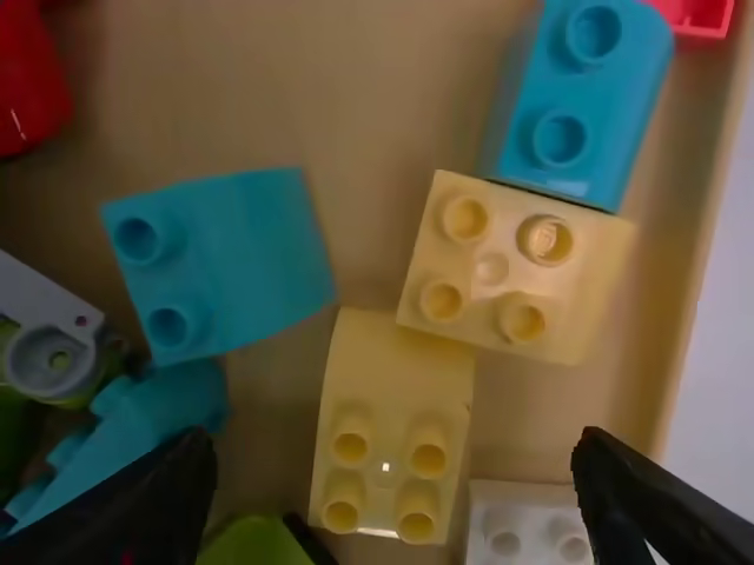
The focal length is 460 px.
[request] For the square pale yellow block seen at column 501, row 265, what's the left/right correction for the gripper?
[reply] Something like 22 mm to the right.
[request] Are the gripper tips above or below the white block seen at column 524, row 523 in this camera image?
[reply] In the camera image, the gripper tips are above the white block seen at column 524, row 523.
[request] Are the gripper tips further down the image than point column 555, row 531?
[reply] No.
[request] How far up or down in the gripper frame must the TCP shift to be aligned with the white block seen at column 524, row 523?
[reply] Offset is 28 mm down.
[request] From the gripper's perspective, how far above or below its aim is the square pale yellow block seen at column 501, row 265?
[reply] Nudge it 37 mm up.
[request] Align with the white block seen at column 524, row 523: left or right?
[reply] Confirmed: right.
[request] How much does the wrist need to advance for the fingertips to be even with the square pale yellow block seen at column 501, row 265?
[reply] Roughly 13 mm ahead of the tips.
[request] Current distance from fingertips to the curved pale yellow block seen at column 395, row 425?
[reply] Around 7 mm to the curved pale yellow block seen at column 395, row 425.
